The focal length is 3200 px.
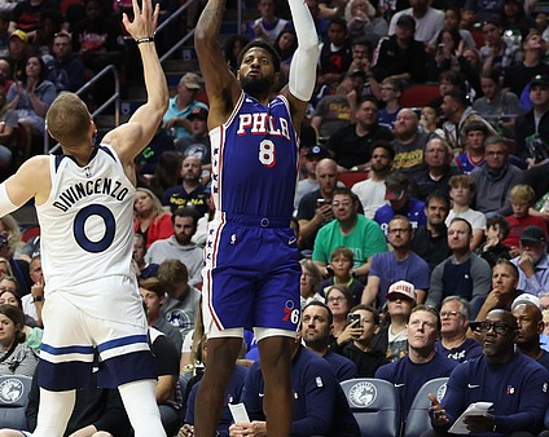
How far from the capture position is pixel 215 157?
1452cm

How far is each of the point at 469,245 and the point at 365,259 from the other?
6.29 ft

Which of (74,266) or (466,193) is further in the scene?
(466,193)

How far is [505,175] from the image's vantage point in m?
25.2

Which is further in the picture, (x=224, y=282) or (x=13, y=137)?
(x=13, y=137)

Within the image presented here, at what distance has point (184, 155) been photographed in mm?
28647

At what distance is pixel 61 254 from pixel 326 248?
11094mm

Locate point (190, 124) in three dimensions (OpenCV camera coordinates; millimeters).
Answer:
(-777, -873, 29746)

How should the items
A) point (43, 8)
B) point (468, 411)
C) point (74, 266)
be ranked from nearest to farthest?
point (74, 266) → point (468, 411) → point (43, 8)

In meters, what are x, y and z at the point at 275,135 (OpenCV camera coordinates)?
(0.00, -0.37, 14.29)

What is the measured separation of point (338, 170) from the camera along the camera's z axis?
2628cm

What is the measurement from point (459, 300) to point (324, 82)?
1067 cm

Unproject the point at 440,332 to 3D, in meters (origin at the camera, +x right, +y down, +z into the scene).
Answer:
(1.05, 0.72, 20.10)

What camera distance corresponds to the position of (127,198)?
44.8 ft

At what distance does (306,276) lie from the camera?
70.9 ft

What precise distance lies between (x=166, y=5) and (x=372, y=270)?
11194mm

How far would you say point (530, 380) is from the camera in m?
17.4

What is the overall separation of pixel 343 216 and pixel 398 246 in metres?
1.36

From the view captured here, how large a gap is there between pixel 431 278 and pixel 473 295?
49 centimetres

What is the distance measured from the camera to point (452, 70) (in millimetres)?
28264

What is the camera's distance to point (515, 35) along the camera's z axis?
96.7 ft

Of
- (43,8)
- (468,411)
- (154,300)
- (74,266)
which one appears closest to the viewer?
(74,266)

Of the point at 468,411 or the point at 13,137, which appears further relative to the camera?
the point at 13,137
